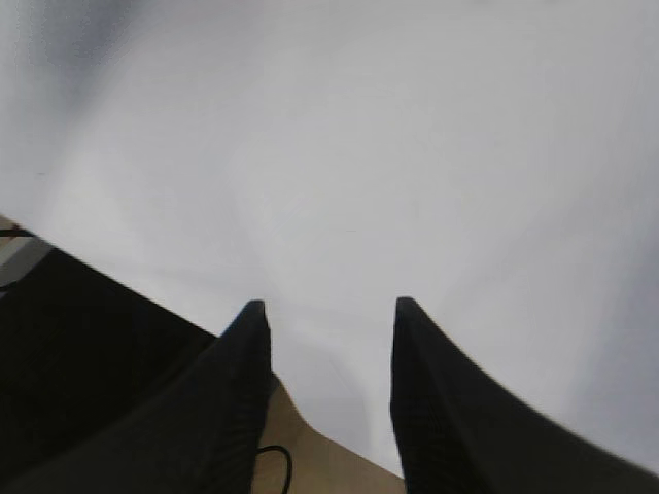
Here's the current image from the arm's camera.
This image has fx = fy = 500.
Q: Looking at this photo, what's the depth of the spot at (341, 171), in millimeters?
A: 311 mm or so.
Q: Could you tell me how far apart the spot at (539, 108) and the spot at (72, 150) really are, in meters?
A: The distance is about 0.285 m.
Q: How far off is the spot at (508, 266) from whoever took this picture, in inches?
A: 12.6 in or so.
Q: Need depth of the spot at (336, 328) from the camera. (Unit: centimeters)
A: 33.4 cm, roughly.
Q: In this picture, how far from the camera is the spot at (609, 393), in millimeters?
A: The depth is 336 mm.
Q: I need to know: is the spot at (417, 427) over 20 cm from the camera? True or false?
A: False
